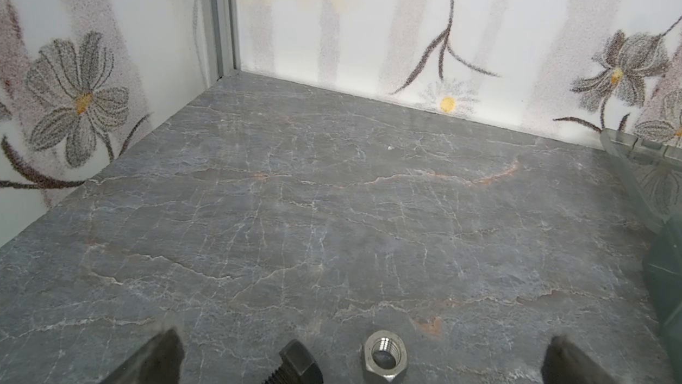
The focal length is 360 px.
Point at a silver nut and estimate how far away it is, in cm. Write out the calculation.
Pixel: (383, 346)
Opposite edges: (363, 362), (406, 359)
Span in pixels = sqrt((406 - 363)^2 + (362 - 359)^2) = 43 px
Real span ≈ 2.4 cm
Depth = focal length * real span / span in pixels = 360 * 2.4 / 43 = 20.1 cm
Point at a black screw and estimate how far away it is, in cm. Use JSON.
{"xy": [296, 378], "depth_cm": 17.8}
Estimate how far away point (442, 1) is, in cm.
43.9
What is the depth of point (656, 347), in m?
0.235
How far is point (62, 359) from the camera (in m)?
0.190
